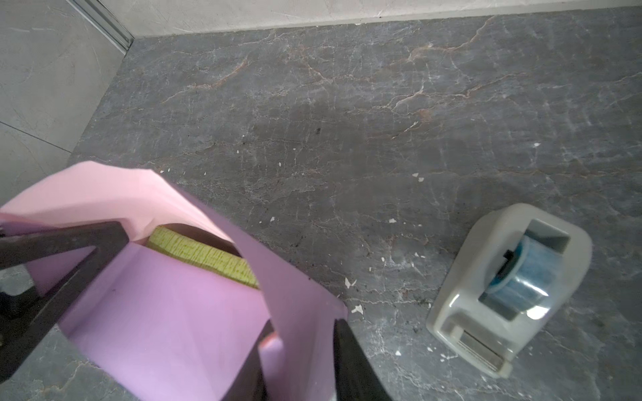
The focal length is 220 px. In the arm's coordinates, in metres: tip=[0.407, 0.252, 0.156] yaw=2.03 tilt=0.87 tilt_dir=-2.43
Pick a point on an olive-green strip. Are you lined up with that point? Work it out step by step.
Olive-green strip: pixel (209, 260)
Where the gripper would land, going straight down: (345, 307)
Offset right in the picture ≈ -0.064 m
Offset up in the picture ≈ 0.031 m
Picture right, in the arm's axes = (cos(yaw), sin(yaw)) = (cos(2.03), sin(2.03)) = (-0.443, 0.896)
Picture up, in the arm's axes = (-sin(yaw), cos(yaw)) = (-0.896, -0.443)
Move = offset right × picture right + offset up × picture up = -0.064 × (-0.443, 0.896) + 0.031 × (-0.896, -0.443) = (0.001, -0.071) m
Target = tip + move = (0.407, 0.252) + (0.001, -0.071) = (0.408, 0.181) m
Length of the move = √(0.001² + (-0.071)²) = 0.071 m
Lined up (within 0.02 m)? 0.071 ≥ 0.02, so no
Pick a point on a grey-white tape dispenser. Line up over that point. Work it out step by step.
Grey-white tape dispenser: pixel (510, 291)
Where the gripper would land, going straight down: (345, 307)
Offset right in the picture ≈ 0.116 m
Offset up in the picture ≈ 0.013 m
Picture right, in the arm's axes = (cos(yaw), sin(yaw)) = (cos(2.03), sin(2.03)) = (-0.443, 0.896)
Picture up, in the arm's axes = (-sin(yaw), cos(yaw)) = (-0.896, -0.443)
Move = offset right × picture right + offset up × picture up = 0.116 × (-0.443, 0.896) + 0.013 × (-0.896, -0.443) = (-0.063, 0.098) m
Target = tip + move = (0.407, 0.252) + (-0.063, 0.098) = (0.344, 0.350) m
Length of the move = √((-0.063)² + 0.098²) = 0.117 m
Already lined up (within 0.02 m)? 0.117 ≥ 0.02, so no
